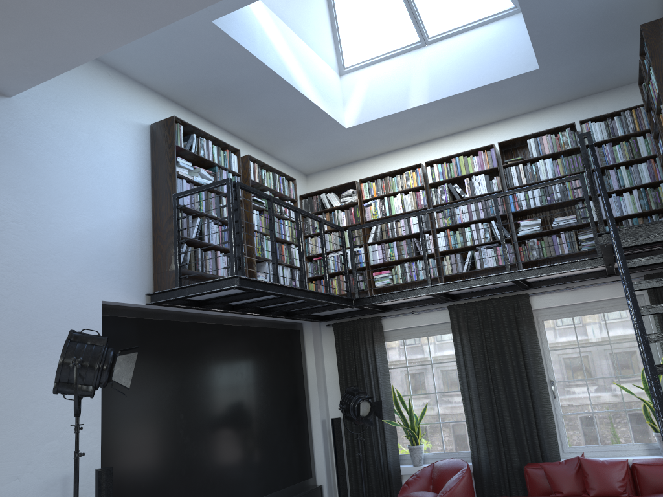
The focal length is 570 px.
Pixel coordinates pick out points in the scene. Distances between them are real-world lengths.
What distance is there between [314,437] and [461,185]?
11.9 feet

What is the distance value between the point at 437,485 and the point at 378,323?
6.42ft

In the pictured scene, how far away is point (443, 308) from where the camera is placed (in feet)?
22.5

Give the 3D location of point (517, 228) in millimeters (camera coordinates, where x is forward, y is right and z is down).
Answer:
(6673, 2165, 30)

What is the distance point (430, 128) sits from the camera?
279 inches

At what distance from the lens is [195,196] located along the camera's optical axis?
537 centimetres

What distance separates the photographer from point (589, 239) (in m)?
5.49

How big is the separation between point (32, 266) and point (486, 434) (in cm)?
487

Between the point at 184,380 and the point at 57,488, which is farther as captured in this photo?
the point at 184,380

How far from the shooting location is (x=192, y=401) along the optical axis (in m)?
5.32

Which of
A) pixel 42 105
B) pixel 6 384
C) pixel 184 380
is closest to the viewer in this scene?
pixel 6 384

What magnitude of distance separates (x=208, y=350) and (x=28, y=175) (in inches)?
95.2

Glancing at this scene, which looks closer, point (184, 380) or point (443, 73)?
point (184, 380)

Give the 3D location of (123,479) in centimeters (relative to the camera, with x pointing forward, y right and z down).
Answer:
(445, -161, 197)

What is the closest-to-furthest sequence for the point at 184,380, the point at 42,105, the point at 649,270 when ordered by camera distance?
1. the point at 42,105
2. the point at 184,380
3. the point at 649,270

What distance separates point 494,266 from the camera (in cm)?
647

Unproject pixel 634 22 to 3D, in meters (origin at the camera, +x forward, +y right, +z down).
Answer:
(5.28, 2.79, -1.87)

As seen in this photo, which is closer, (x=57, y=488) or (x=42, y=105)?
(x=57, y=488)

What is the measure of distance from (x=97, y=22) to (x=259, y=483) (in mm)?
4680

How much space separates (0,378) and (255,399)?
9.83 ft

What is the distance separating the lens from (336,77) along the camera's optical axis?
6.90m

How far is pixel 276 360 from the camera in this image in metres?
6.72

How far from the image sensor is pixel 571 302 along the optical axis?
631cm
